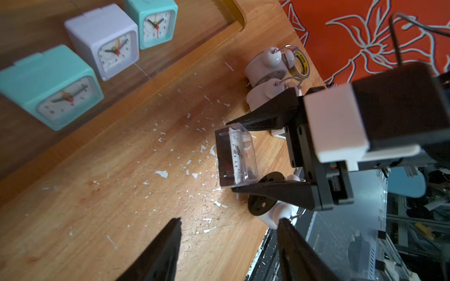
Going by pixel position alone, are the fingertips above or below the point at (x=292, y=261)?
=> above
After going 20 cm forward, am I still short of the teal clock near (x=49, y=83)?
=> no
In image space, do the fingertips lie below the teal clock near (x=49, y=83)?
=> yes
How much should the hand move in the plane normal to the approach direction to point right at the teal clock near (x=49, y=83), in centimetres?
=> left by 15.2 cm, up by 6.5 cm
